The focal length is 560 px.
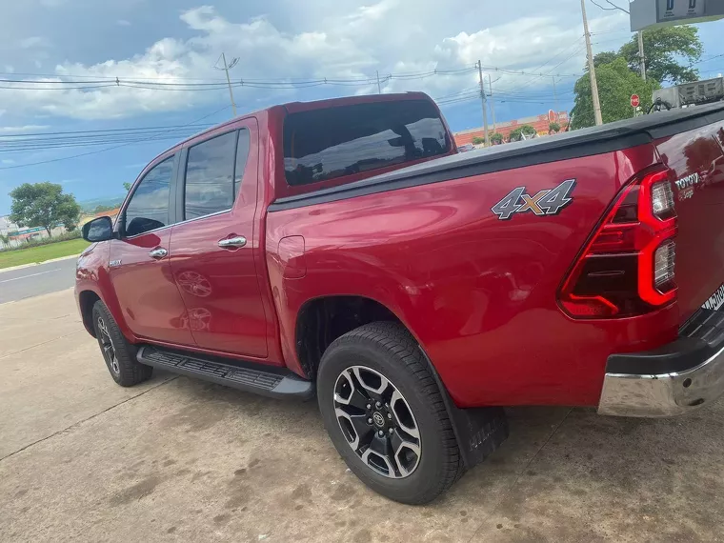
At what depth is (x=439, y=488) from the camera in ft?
7.88

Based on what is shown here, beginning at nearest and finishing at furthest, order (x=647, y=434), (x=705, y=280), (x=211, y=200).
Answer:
(x=705, y=280)
(x=647, y=434)
(x=211, y=200)

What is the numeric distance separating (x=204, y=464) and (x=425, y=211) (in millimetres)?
2132

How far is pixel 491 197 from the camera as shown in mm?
1936

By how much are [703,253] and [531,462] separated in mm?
1278

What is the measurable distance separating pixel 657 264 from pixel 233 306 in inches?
90.0

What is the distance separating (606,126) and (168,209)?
2.83 meters

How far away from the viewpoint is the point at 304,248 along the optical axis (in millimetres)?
2662

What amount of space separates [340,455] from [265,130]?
1.79 metres

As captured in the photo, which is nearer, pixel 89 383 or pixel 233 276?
pixel 233 276

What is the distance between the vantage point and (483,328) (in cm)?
206

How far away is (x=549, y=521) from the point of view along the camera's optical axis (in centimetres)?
229

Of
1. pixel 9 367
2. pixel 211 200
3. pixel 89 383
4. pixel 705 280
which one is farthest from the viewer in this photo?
pixel 9 367

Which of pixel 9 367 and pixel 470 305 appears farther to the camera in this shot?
pixel 9 367

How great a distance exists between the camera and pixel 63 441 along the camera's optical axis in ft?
13.0

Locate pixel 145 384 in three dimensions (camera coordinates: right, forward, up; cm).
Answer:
(-193, 498, -100)

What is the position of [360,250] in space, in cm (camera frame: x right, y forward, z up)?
(-1, 237, 9)

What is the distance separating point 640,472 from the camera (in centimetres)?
252

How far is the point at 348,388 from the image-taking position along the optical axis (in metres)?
2.71

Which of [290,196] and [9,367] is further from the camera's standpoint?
[9,367]

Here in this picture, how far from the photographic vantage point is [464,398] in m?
2.23

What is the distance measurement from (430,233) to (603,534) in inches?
52.9

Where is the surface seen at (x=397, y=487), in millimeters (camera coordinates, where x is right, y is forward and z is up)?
(162, 2533, -976)
